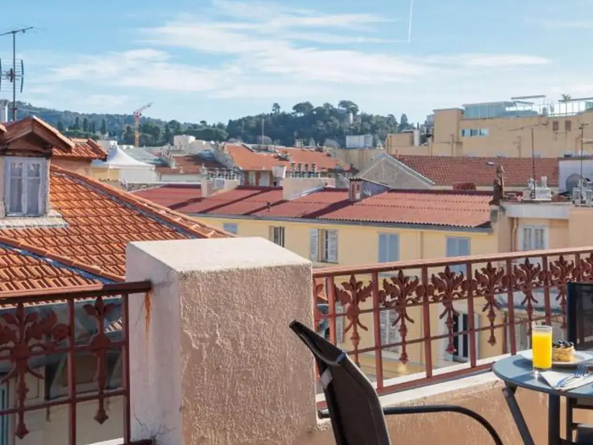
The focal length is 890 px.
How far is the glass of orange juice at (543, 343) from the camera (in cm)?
299.8
